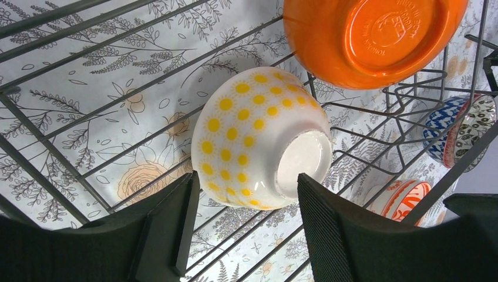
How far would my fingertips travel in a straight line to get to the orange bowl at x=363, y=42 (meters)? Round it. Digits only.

0.10

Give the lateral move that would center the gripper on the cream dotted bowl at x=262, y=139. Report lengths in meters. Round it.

right 0.01

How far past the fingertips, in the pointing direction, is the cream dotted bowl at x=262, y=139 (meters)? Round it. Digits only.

0.02

